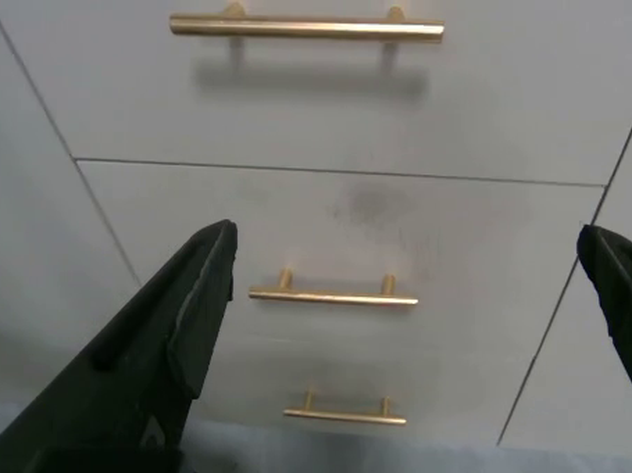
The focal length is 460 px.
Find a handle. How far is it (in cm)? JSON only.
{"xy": [229, 24], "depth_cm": 23.4}
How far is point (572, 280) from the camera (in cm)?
42.2
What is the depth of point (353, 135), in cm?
31.5
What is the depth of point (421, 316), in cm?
46.9
